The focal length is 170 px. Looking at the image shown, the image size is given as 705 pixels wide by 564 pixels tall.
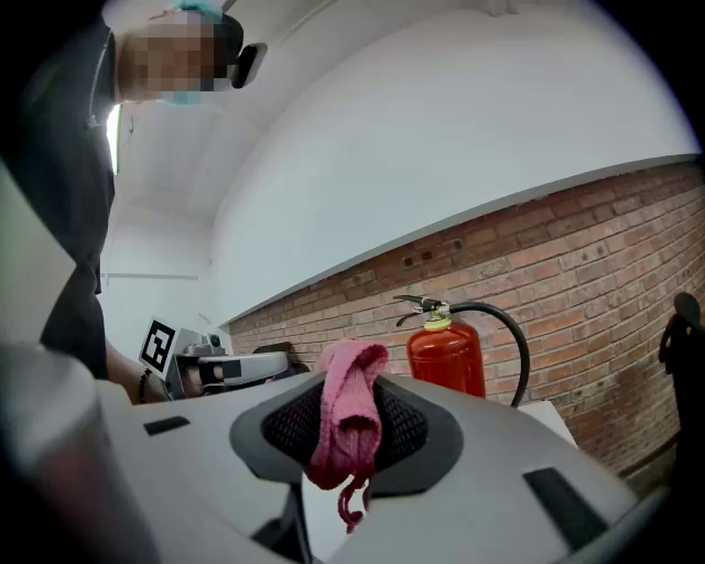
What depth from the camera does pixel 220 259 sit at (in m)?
1.694

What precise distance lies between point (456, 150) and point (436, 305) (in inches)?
20.88

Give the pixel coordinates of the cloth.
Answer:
[348,424]

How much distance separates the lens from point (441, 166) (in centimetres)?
42.7

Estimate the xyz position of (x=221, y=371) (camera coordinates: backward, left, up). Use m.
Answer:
(-0.137, 0.131, -0.084)

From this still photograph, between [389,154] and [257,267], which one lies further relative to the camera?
[257,267]

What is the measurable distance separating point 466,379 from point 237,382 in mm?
309

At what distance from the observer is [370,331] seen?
2.411ft

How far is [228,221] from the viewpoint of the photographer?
1591mm

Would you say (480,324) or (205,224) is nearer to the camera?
(480,324)

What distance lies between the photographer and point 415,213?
19.04 inches

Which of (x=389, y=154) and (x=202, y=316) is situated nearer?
(x=389, y=154)

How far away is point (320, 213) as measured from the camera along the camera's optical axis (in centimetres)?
72.1

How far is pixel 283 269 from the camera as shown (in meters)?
0.878

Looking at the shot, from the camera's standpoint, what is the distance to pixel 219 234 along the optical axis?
1.822 metres

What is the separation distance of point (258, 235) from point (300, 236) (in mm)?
511

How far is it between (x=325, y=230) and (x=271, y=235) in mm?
480

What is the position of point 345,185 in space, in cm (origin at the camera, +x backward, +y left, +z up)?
(-64.2, 1.9, 44.3)
